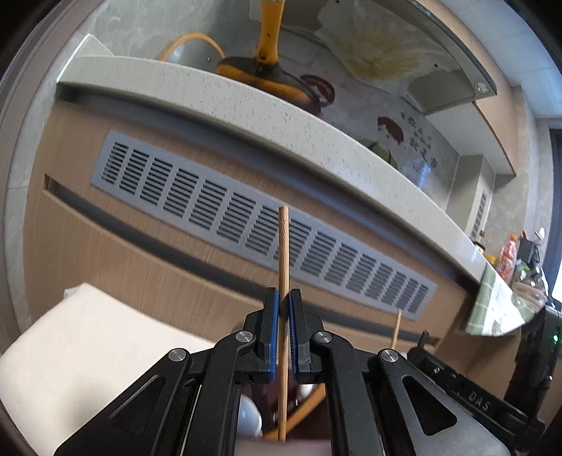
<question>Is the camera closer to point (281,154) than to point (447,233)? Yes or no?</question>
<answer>yes</answer>
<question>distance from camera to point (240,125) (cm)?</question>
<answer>~20.7 centimetres</answer>
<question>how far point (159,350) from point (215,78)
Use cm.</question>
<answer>~33.2 centimetres</answer>
